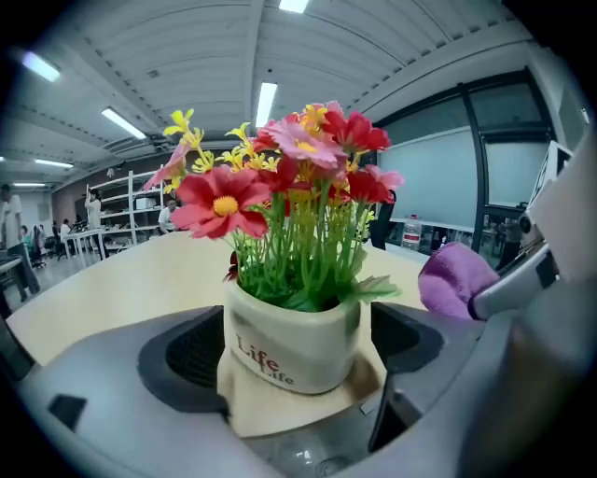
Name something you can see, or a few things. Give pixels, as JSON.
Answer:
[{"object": "flower pot", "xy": [290, 338]}, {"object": "table", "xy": [112, 290]}, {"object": "purple cloth", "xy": [452, 280]}]

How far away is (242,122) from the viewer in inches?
100.26

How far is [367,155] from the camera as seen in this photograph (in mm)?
2447
